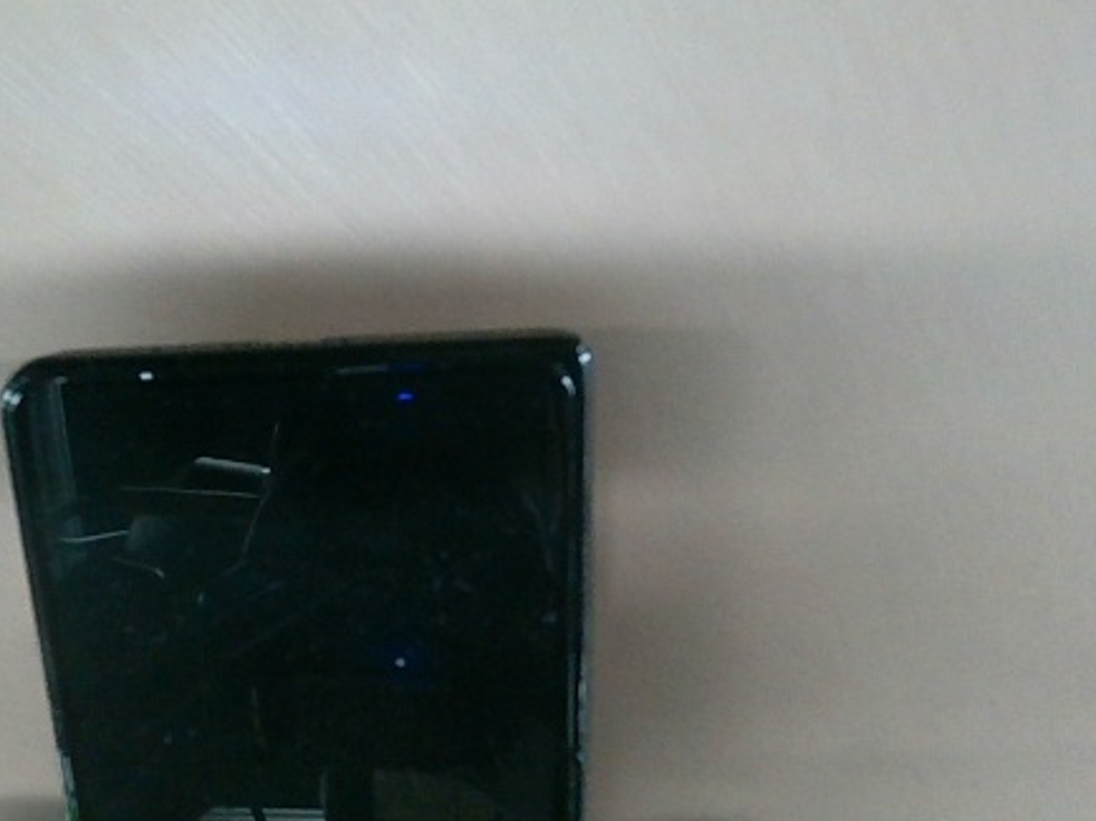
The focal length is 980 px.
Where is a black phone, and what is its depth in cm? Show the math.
Position in the image: (306, 551)
Edges: (56, 730), (579, 730)
Size in the image = 579 - 56 = 523 px
Real size ≈ 6.9 cm
Distance = focal length · real size / size in the image = 980 · 6.9 / 523 = 12.9 cm
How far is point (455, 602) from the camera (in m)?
0.122
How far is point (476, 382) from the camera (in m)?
0.113
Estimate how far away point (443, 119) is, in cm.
12.6
